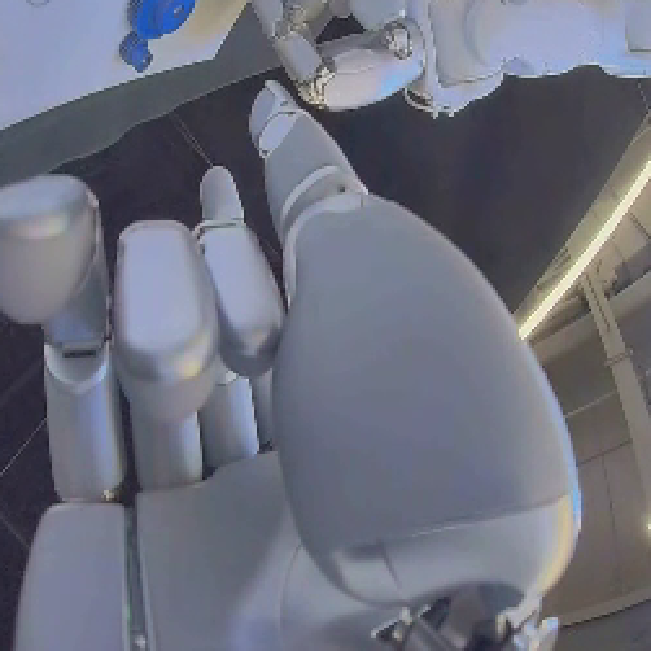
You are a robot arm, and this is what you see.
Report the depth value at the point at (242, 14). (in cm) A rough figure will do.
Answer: 32
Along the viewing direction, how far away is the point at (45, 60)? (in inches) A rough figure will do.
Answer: 6
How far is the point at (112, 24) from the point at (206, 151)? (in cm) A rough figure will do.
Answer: 68
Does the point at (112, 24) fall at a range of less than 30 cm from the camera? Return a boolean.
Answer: true
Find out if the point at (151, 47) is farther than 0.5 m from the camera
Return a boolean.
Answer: false
